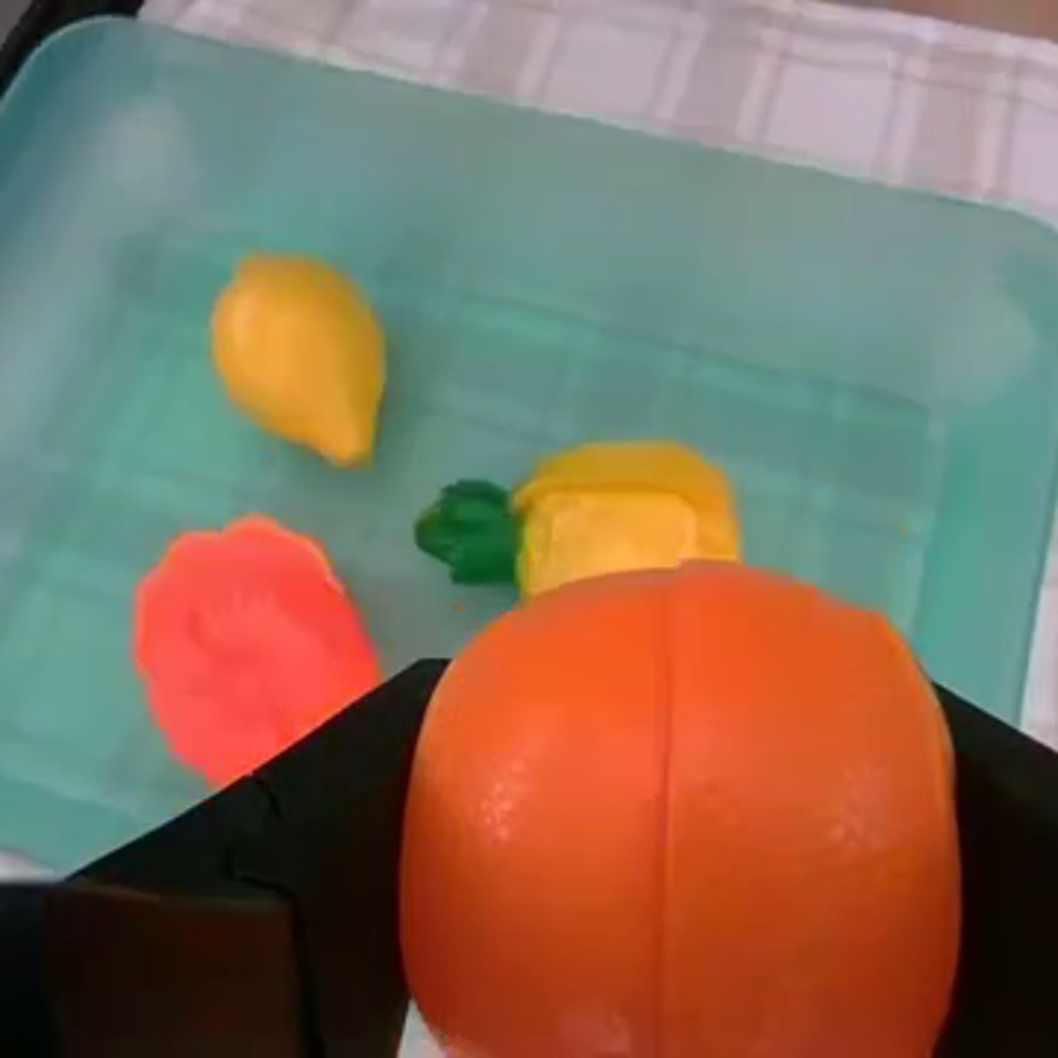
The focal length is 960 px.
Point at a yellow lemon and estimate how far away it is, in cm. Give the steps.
Pixel: (301, 351)
Edge pixels: (216, 307), (384, 391)
Apparent span = sqrt((384 - 216)**2 + (391 - 307)**2) = 188 px
Physical span ~ 4.6 cm
Distance from the camera = focal length * physical span / apparent span = 960 * 4.6 / 188 = 23.5 cm
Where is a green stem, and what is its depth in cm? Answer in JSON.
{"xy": [471, 533], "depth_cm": 22.6}
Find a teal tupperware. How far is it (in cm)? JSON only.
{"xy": [853, 324], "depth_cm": 25.9}
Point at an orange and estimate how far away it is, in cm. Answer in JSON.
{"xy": [680, 809], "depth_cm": 7.1}
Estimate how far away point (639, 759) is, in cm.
7.2
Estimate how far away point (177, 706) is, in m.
0.21
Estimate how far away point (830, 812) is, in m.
0.07
